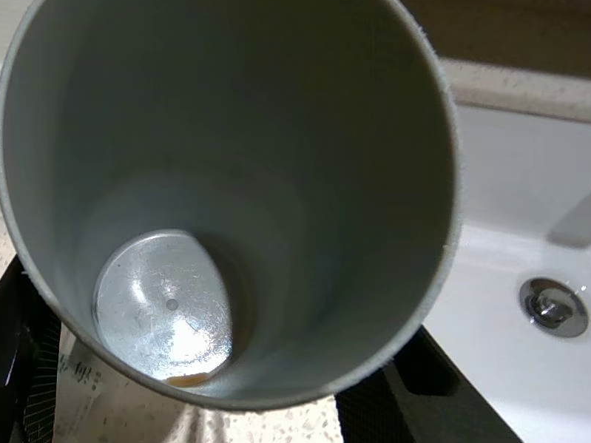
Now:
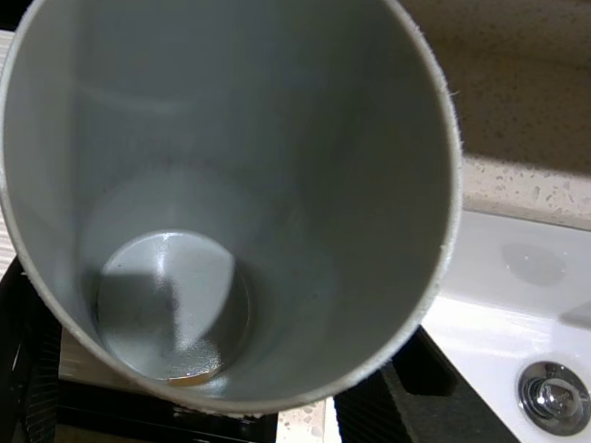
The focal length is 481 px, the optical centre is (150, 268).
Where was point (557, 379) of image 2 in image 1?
[556, 295]
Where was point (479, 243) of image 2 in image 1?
[466, 141]
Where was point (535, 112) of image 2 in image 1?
[496, 33]
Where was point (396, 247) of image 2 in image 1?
on the gripper
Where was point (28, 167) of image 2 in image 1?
on the gripper
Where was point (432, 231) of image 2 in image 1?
on the gripper
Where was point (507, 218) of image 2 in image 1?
[485, 106]
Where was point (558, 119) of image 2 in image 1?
[514, 37]
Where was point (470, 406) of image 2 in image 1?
on the gripper
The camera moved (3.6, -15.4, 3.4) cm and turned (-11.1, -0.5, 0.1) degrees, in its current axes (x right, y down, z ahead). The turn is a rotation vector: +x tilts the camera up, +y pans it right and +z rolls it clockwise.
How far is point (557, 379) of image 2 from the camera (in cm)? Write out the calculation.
In image 1: (556, 295)
Lens distortion: small
With the camera's turn undone = (556, 295) rotated by (11.1, 0.5, -0.1) degrees = (567, 200)
Disparity in y = 200 - 379 = -179 px
Pixels from centre = 200 - 268 = -68 px
Depth = (focal length · move down - pixels from centre · move ahead) / disparity = (481 · (-15.4) - (-68) · 3.4) / (-179) = (-7407.4 - (-231.2)) / (-179) = -7176.2 / (-179) = 40.1 cm
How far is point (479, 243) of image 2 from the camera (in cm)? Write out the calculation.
In image 1: (466, 141)
Lens distortion: small
With the camera's turn undone = (466, 141) rotated by (11.1, 0.5, -0.1) degrees = (496, 33)
Disparity in y = 33 - 243 = -210 px
Pixels from centre = 33 - 268 = -235 px
Depth = (focal length · move down - pixels from centre · move ahead) / disparity = (481 · (-15.4) - (-235) · 3.4) / (-210) = (-7407.4 - (-799)) / (-210) = -6608.4 / (-210) = 31.5 cm
